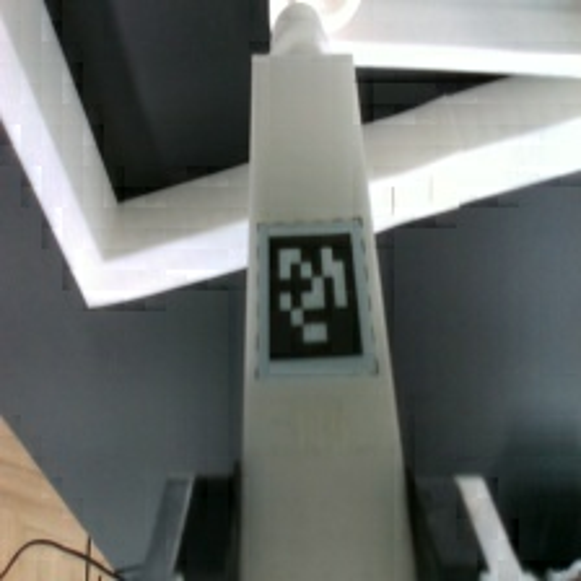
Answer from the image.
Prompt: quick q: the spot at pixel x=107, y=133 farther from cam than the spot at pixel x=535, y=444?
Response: No

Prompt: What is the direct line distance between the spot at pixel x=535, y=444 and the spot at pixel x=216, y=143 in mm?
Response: 335 mm

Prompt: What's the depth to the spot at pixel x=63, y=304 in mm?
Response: 300 mm

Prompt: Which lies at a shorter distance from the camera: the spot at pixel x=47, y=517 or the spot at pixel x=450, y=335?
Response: The spot at pixel x=450, y=335

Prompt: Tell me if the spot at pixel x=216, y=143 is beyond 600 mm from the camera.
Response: No

